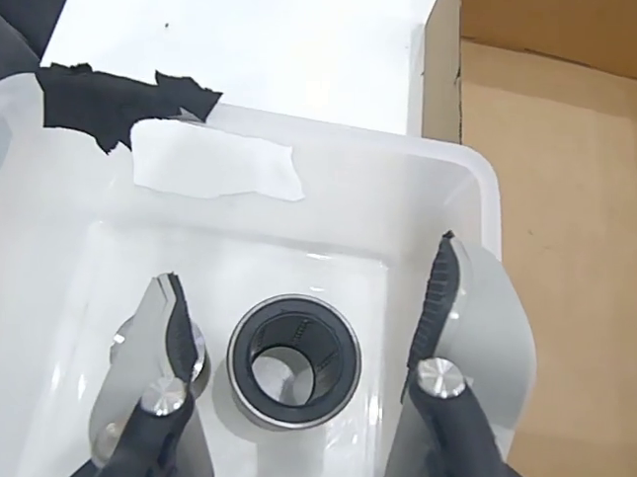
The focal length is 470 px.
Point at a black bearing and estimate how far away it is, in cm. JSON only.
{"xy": [293, 375], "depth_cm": 24.5}
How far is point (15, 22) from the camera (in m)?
0.455
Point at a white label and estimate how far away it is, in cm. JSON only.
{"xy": [213, 169], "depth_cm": 20.9}
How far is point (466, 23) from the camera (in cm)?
32.5
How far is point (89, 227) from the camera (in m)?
0.255
